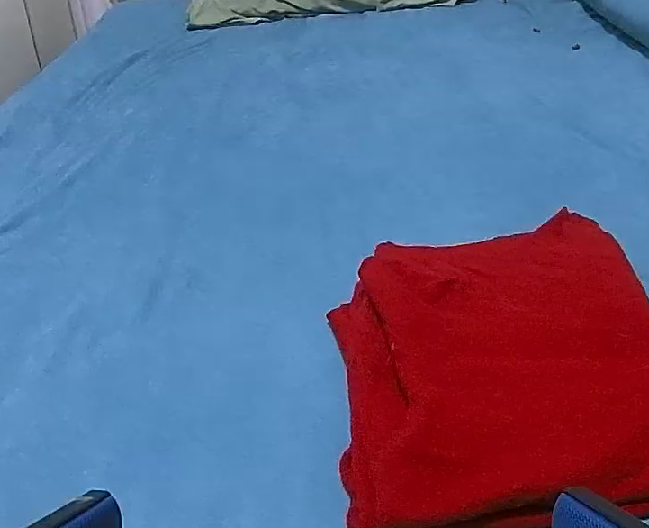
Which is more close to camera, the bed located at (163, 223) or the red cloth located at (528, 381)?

red cloth

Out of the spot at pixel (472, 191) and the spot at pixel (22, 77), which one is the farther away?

spot at pixel (22, 77)

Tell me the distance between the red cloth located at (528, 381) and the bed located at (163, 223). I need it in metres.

0.416

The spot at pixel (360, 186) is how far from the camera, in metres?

0.696

